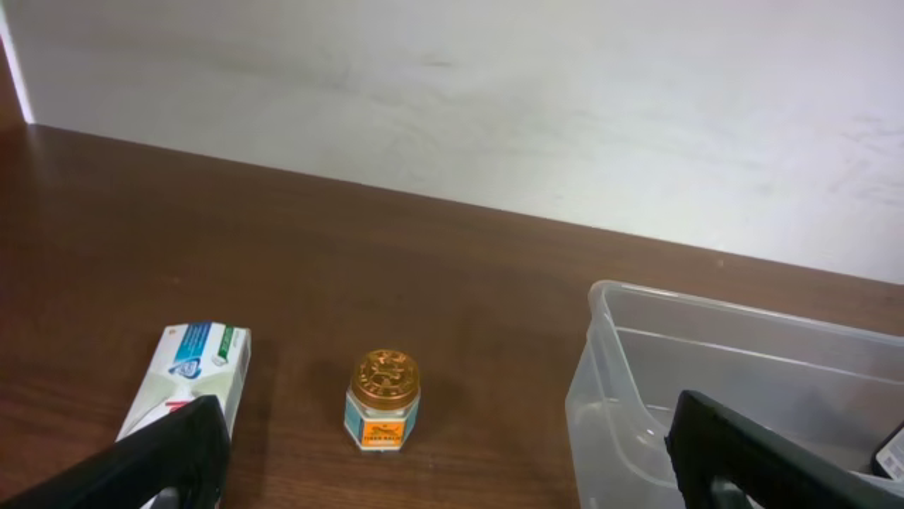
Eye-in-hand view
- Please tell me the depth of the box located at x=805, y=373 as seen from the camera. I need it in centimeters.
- 31.6 cm.
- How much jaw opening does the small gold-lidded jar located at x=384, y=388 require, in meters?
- 0.041 m.
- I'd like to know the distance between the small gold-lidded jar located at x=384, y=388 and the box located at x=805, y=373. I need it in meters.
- 0.290 m.
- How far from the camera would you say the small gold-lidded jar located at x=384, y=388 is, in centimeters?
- 25.5 cm.
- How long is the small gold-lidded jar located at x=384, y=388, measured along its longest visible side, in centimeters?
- 5.9 cm.
